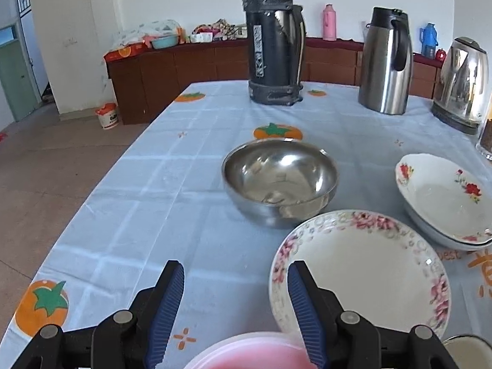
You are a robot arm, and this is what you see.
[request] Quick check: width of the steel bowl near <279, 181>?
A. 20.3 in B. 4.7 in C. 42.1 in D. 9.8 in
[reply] B
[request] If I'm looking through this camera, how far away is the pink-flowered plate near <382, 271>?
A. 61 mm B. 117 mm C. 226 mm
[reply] C
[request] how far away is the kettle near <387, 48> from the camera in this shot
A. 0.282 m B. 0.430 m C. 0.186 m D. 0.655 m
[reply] B
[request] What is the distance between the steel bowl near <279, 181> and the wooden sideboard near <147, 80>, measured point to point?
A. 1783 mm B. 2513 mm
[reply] B
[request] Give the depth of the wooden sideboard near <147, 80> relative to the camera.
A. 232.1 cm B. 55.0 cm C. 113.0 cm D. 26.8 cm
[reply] A
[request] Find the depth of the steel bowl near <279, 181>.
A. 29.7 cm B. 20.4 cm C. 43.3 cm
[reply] A
